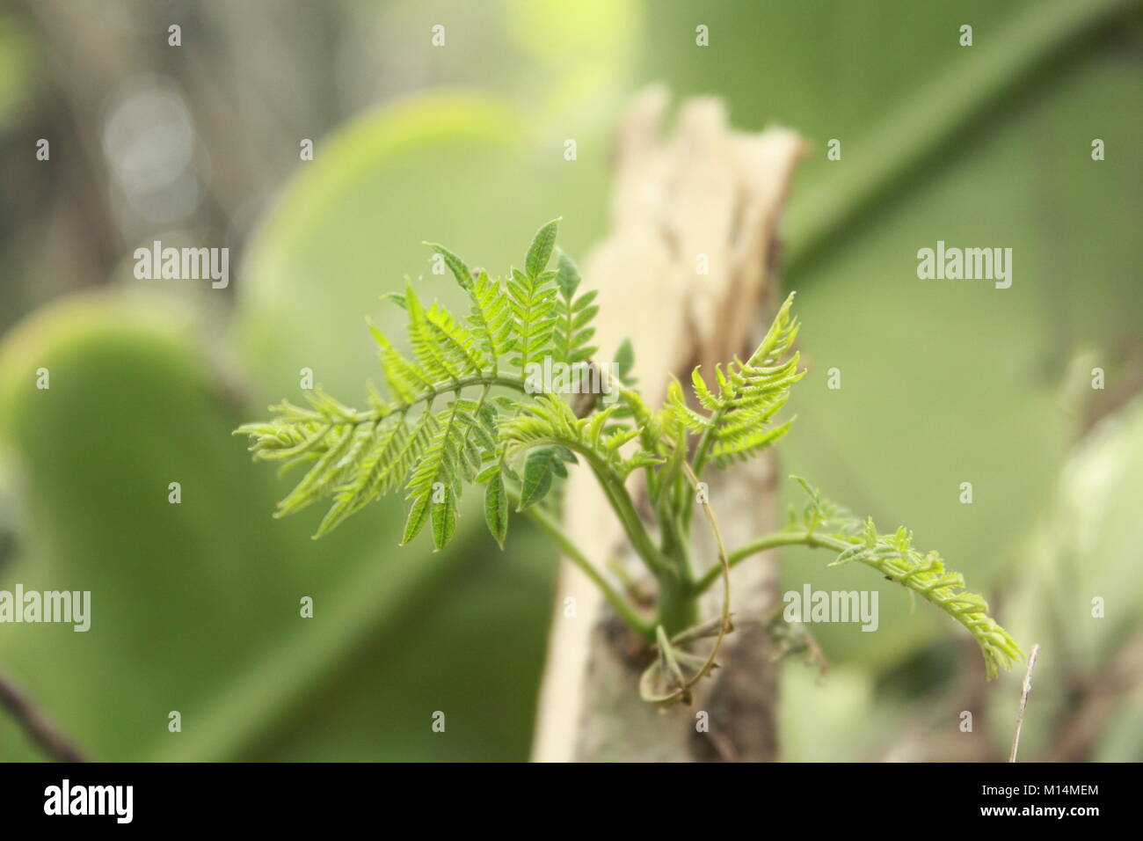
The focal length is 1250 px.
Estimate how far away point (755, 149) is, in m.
0.343
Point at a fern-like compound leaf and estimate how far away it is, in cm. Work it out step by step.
Position in the image: (453, 384)
Edge pixels: (278, 515), (593, 296)
Apparent span = sqrt((593 - 278)^2 + (515 - 296)^2) = 384 px
Real span ≈ 6.4 cm
Depth = focal length * real span / apparent span = 1250 * 6.4 / 384 = 20.8 cm
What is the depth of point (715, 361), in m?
0.314
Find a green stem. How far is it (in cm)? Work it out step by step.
Position in the image: (769, 544)
Edge pixels: (695, 581), (852, 544)
Apparent span = sqrt((852 - 695)^2 + (581 - 544)^2) = 161 px
Real span ≈ 3.0 cm
Depth = focal length * real span / apparent span = 1250 * 3.0 / 161 = 23.3 cm
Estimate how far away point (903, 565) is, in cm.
21.4
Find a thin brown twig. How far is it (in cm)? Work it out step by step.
Position in the image: (1023, 700)
Edge pixels: (1010, 761), (1036, 643)
Apparent span = sqrt((1036 - 1010)^2 + (761 - 643)^2) = 121 px
Real span ≈ 2.3 cm
Depth = focal length * real span / apparent span = 1250 * 2.3 / 121 = 23.8 cm
